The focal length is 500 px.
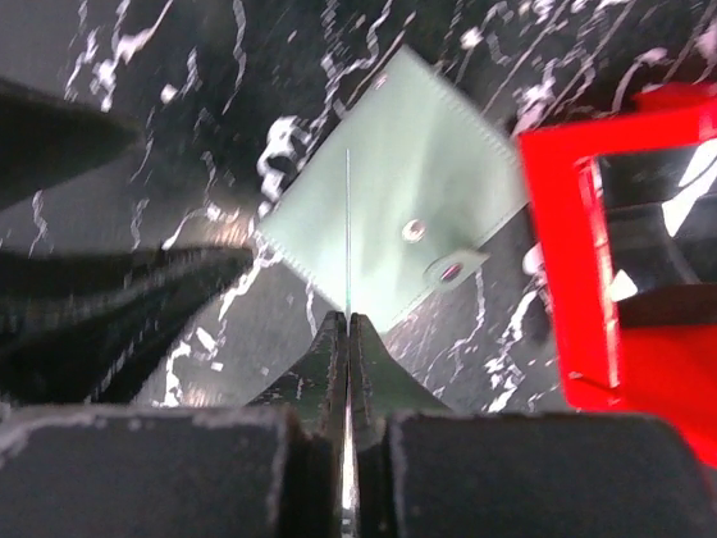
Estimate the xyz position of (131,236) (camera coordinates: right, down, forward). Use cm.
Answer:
(-11.7, -1.7, 25.5)

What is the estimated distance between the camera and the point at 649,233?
20.3 centimetres

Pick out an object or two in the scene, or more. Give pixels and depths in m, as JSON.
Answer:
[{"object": "thin credit card", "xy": [346, 227], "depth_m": 0.237}, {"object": "holder", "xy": [557, 272], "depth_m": 0.196}]

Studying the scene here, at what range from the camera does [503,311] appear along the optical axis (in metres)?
0.242

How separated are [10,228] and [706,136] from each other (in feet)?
1.011

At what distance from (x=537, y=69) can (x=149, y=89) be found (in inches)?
6.77

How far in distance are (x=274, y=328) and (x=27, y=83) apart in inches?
6.61

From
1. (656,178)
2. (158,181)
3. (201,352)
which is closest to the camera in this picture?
(656,178)

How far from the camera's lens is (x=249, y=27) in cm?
21.4

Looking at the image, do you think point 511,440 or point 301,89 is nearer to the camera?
point 511,440

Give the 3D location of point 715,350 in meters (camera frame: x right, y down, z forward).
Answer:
(0.146, 0.033, 0.205)

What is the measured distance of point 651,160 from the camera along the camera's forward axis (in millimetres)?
195

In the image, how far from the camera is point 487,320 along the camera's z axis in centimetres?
24.4

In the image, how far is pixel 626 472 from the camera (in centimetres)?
3.2

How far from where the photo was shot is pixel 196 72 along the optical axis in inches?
8.80

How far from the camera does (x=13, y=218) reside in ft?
0.857

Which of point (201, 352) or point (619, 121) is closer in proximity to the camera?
point (619, 121)

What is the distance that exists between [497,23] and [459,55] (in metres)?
0.019
